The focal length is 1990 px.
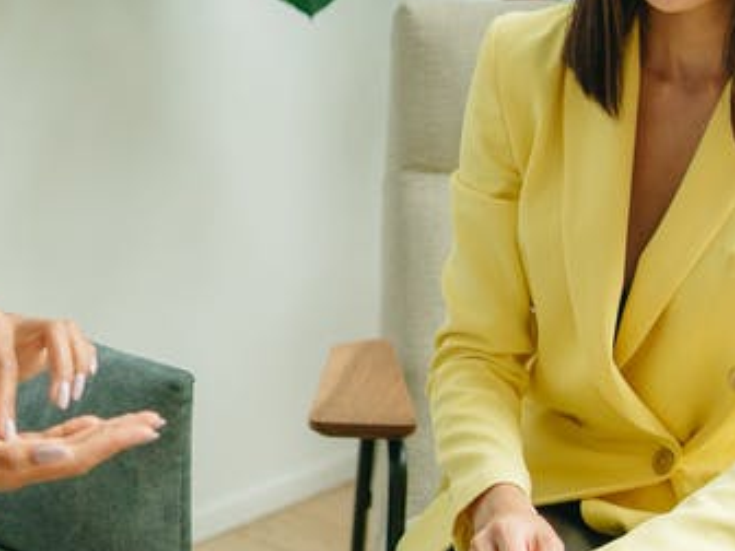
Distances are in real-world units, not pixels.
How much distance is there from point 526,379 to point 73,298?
100 centimetres

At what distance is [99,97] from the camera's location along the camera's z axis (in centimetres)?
274

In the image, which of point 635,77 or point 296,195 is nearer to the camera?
point 635,77

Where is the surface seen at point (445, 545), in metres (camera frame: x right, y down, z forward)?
(0.07, 0.24, 1.80)

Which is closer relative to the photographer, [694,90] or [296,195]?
[694,90]

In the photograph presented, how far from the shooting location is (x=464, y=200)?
194 cm

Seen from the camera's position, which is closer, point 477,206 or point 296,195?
point 477,206

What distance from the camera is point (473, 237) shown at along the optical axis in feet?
6.37

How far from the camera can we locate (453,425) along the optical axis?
6.08ft

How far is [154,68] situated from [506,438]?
3.78ft

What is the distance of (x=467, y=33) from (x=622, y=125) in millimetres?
568

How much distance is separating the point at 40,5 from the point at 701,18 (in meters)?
1.07

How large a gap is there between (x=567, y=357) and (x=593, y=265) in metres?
0.10

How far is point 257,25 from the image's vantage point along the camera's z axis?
295cm

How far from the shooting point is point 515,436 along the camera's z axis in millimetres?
1847

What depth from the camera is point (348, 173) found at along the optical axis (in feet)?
10.5

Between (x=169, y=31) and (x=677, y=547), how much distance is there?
137cm

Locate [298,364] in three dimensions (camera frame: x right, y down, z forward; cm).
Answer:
(-11, 14, 321)

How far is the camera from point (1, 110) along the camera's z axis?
261 cm

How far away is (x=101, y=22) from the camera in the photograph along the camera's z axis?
2.72 meters

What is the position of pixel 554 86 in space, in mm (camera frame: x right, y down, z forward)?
(170, -176, 1893)
